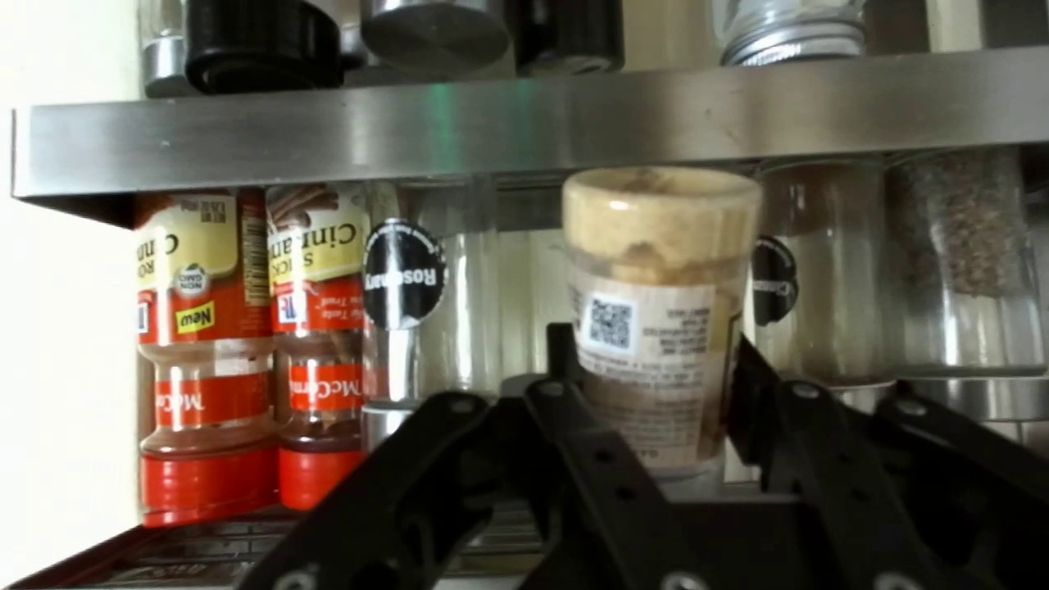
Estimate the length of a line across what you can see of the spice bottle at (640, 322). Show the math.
True span ≈ 3.7 cm
Edge pixels: (573, 314), (738, 334)
Span in pixels = √((738 − 573)² + (334 − 314)²) = 166 px
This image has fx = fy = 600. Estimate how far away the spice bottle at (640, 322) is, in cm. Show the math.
Depth = focal length × true span / span in pixels = 600 × 3.7 / 166 = 13.4 cm
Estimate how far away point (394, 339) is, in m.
0.169
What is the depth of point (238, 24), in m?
0.165
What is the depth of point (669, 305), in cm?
12.6
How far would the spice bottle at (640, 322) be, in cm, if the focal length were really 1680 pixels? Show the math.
Depth = focal length × true span / span in pixels = 1680 × 3.7 / 166 = 37.4 cm
